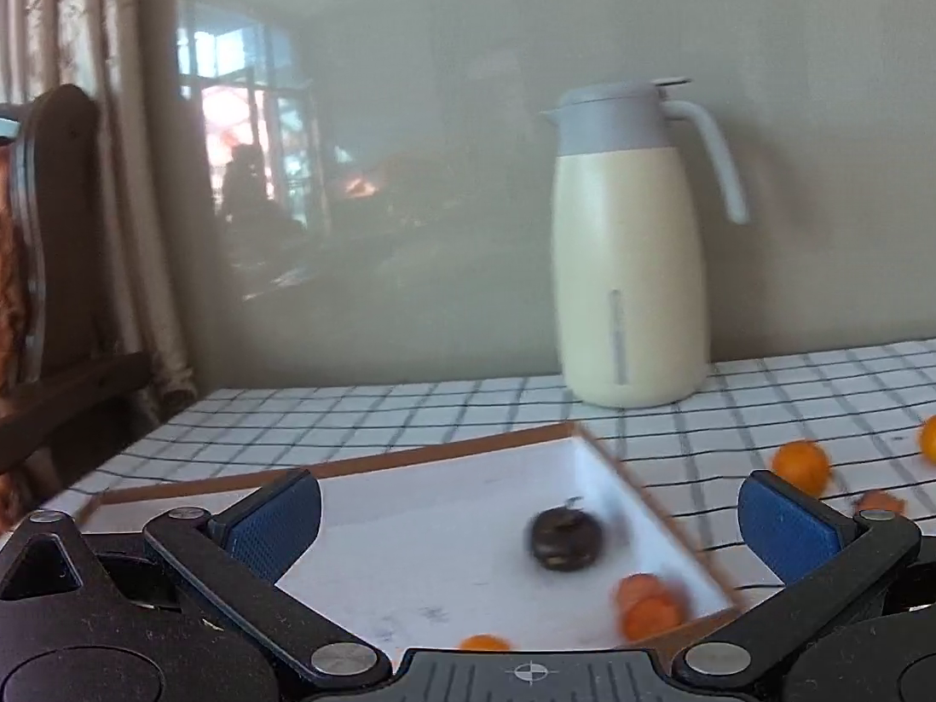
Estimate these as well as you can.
Find the true width of the dark round fruit at column 564, row 539. Measure in meters.

around 0.04 meters

How long is the grey lid at column 615, row 120, as best you can tell? Measure in meters.

around 0.09 meters

Which is at less depth: the grey lid at column 615, row 120 or the dark round fruit at column 564, row 539?

the dark round fruit

